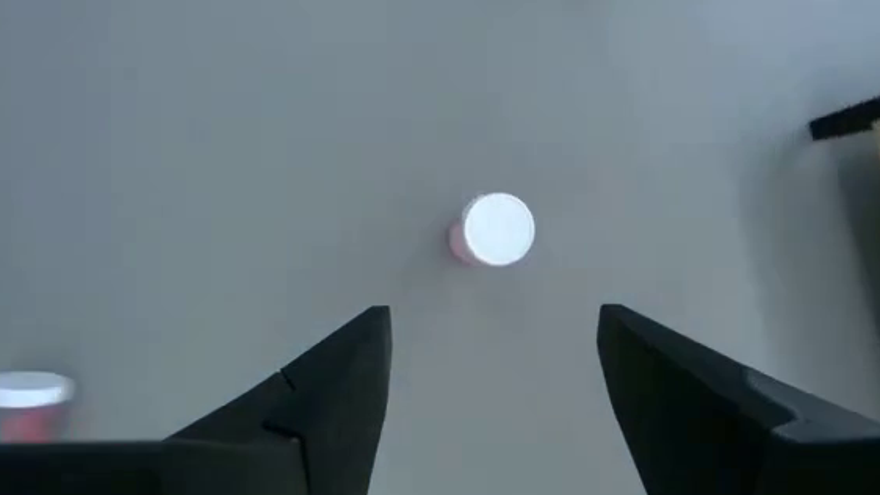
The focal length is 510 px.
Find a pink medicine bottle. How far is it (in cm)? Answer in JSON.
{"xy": [495, 229], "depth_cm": 18.4}
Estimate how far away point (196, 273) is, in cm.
22.7
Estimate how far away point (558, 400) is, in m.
0.246
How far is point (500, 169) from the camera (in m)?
0.249
